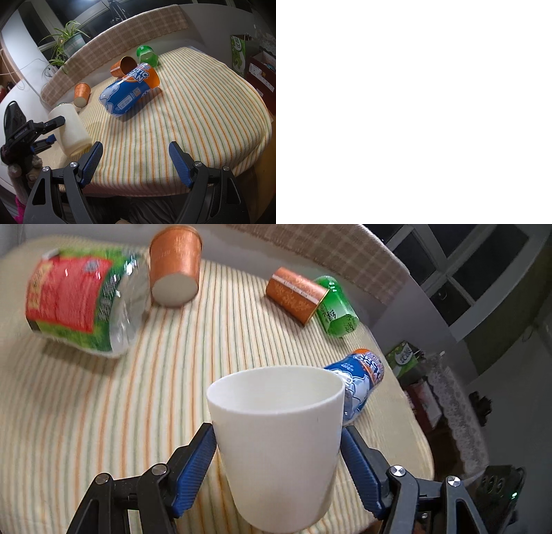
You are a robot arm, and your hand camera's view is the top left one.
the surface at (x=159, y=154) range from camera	142 mm
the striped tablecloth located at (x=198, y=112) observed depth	152 mm
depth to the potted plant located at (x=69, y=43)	415 mm
